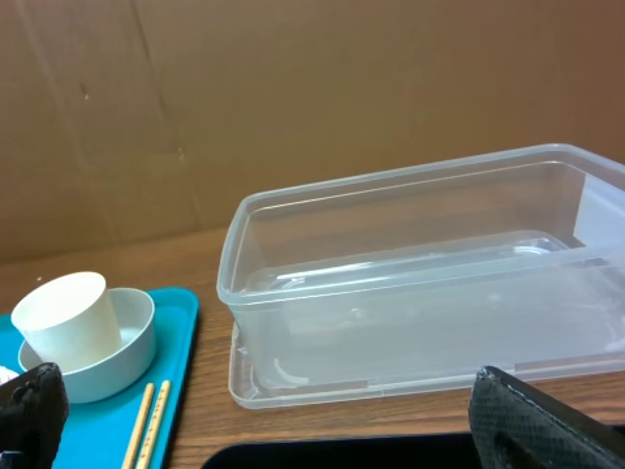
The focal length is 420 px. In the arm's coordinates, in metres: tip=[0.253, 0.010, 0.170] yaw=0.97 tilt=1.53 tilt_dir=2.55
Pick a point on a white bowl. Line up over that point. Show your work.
White bowl: at (94, 382)
Going straight down, the gripper lands: below the image
Offset right in the image ≈ -0.172 m
Offset up in the image ≈ 0.177 m
Image right, in the arm's axes = (cos(yaw), sin(yaw)) = (cos(0.97), sin(0.97)) = (0.565, 0.825)
Image up, in the arm's axes = (-sin(yaw), cos(yaw)) = (-0.825, 0.565)
Move = offset right * image right + offset up * image up = -0.172 * (0.565, 0.825) + 0.177 * (-0.825, 0.565) = (-0.243, -0.042) m
Target = tip + move = (0.253, 0.010) + (-0.243, -0.042) = (0.010, -0.032) m
Distance to move = sqrt((-0.243)^2 + (-0.042)^2) = 0.247 m
Already lined up (within 0.02 m)? 0.247 >= 0.02, so no
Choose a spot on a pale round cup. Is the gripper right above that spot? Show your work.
Pale round cup: at (65, 323)
Going straight down, the gripper lands: below the image
Offset right in the image ≈ -0.176 m
Offset up in the image ≈ 0.184 m
Image right, in the arm's axes = (cos(yaw), sin(yaw)) = (cos(0.97), sin(0.97)) = (0.565, 0.825)
Image up, in the arm's axes = (-sin(yaw), cos(yaw)) = (-0.825, 0.565)
Move = offset right * image right + offset up * image up = -0.176 * (0.565, 0.825) + 0.184 * (-0.825, 0.565) = (-0.251, -0.041) m
Target = tip + move = (0.253, 0.010) + (-0.251, -0.041) = (0.002, -0.031) m
Distance to move = sqrt((-0.251)^2 + (-0.041)^2) = 0.254 m
Lined up (within 0.02 m)? 0.254 >= 0.02, so no
